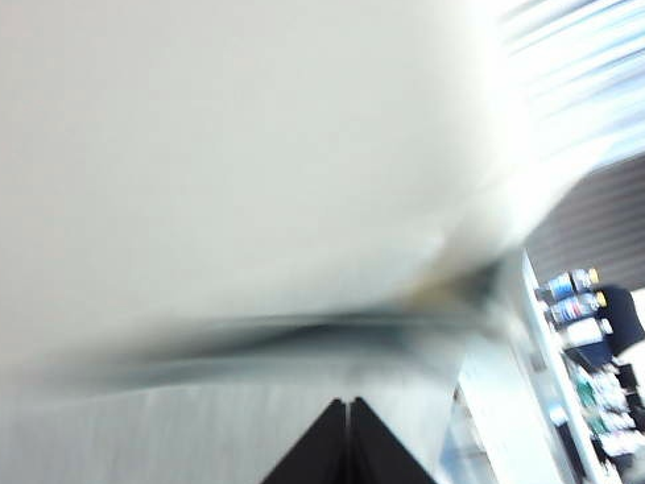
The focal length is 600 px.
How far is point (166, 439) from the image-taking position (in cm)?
29.9

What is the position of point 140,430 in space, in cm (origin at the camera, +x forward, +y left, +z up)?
(28.6, 8.6, -9.0)

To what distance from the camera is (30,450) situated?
23.5 centimetres

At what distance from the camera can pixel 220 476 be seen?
1.068ft

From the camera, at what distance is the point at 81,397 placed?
26.3 cm

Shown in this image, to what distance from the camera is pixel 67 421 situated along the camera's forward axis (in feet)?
0.830

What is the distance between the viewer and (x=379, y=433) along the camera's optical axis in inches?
4.35

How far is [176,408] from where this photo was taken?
1.023 ft

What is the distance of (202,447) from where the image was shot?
32.0 cm

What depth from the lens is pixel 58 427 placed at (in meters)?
0.248
